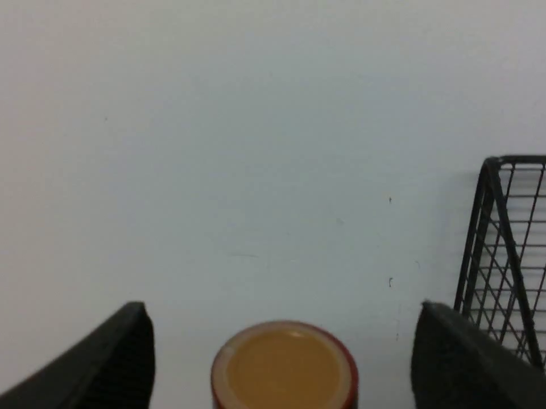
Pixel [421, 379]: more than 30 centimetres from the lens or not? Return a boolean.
False
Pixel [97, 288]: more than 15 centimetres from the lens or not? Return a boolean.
True
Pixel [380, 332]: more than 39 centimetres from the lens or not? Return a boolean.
False
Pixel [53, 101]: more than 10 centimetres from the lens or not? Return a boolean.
True
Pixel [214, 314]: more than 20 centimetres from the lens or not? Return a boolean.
True
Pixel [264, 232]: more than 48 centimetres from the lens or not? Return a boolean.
False
